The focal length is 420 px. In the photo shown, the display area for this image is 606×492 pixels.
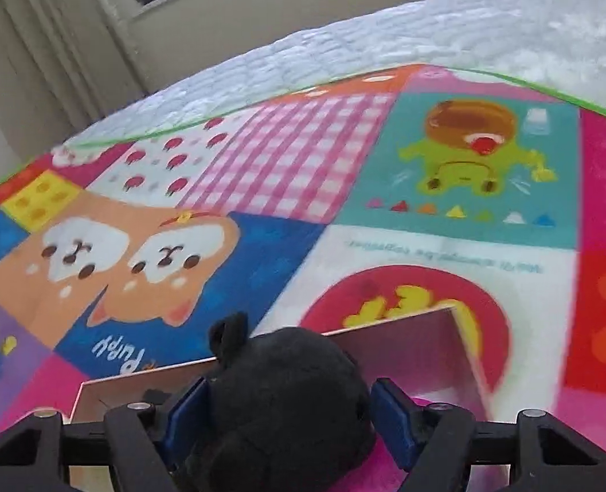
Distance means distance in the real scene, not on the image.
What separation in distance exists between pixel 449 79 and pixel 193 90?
61.5 cm

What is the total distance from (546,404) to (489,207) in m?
0.158

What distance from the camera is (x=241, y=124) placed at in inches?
21.11

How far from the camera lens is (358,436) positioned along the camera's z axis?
12.0cm

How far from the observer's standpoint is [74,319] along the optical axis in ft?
1.189

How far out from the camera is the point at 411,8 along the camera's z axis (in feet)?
2.986

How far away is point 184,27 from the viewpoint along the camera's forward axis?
1674 millimetres

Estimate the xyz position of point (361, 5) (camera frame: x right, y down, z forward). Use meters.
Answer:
(0.269, -1.102, 1.728)

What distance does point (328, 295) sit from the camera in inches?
11.28

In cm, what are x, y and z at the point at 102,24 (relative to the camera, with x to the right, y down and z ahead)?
(-82.4, -95.7, 149.7)

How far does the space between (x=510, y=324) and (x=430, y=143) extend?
0.202 meters

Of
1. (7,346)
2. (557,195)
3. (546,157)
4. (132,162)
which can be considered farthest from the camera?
(132,162)

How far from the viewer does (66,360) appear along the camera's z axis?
0.322 meters

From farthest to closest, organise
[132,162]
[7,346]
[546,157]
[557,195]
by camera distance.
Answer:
[132,162], [7,346], [546,157], [557,195]

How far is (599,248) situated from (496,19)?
26.18 inches

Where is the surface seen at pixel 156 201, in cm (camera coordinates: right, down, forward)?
(-17.0, -5.4, 48.1)

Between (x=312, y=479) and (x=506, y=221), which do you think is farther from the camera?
(x=506, y=221)

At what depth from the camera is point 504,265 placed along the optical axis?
251 millimetres

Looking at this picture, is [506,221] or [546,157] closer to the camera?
[506,221]

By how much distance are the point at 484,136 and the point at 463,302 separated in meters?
0.183

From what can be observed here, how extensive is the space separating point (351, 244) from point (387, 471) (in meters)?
0.191

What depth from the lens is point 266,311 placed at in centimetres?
29.4
